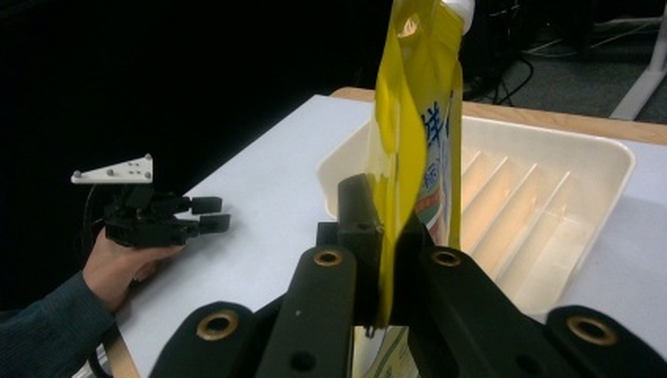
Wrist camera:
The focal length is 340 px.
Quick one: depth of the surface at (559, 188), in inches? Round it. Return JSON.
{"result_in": 11}
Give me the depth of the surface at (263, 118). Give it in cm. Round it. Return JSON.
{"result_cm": 127}
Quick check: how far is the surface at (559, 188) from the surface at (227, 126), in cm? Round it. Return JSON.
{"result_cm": 107}
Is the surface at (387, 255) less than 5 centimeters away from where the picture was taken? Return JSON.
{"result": false}
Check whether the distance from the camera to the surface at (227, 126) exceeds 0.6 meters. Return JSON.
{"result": true}
